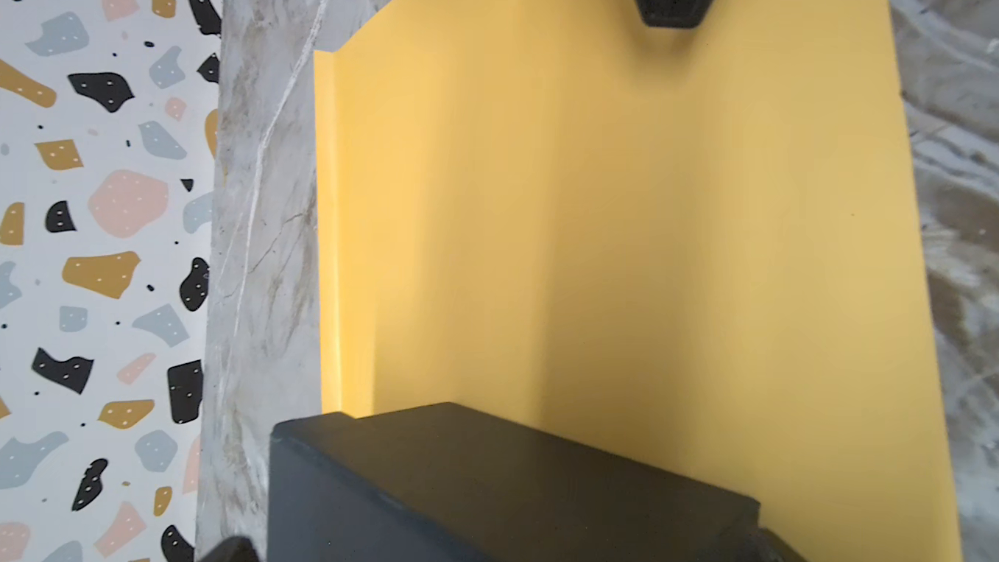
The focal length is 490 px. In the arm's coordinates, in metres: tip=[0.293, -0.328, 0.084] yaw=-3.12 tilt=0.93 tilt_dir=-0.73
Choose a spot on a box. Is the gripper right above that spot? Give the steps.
Box: at (490, 507)
Spot straight below the gripper: (500, 558)
Gap right in the picture ≈ -0.012 m
Gap up in the picture ≈ 0.004 m
Picture right, in the arm's axes = (cos(yaw), sin(yaw)) = (cos(-3.12), sin(-3.12)) = (-1.000, -0.022)
Picture up, in the arm's axes = (-sin(yaw), cos(yaw)) = (0.022, -1.000)
Move = gap right × picture right + gap up × picture up = -0.012 × (-1.000, -0.022) + 0.004 × (0.022, -1.000) = (0.012, -0.004) m
Goal = tip + move = (0.293, -0.328) + (0.012, -0.004) = (0.305, -0.332) m
Distance to move = √(0.012² + (-0.004)²) = 0.013 m
Lined up (within 0.02 m)? 0.013 < 0.02, so yes
